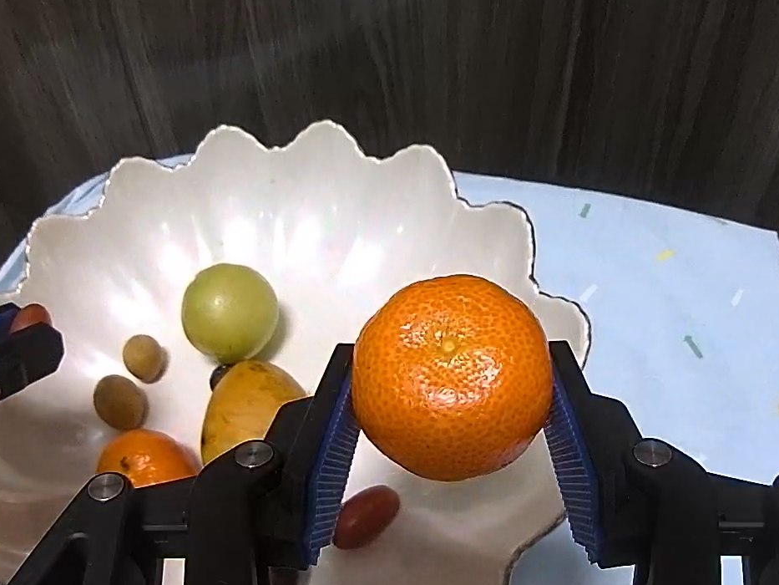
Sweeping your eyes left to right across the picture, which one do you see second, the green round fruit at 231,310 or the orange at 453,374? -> The orange.
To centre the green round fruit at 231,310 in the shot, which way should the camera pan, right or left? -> Left.
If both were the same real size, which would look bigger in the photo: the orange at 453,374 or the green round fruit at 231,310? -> The orange.
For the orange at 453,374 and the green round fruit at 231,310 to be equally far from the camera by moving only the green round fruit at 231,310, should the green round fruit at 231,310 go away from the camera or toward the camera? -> Toward the camera.
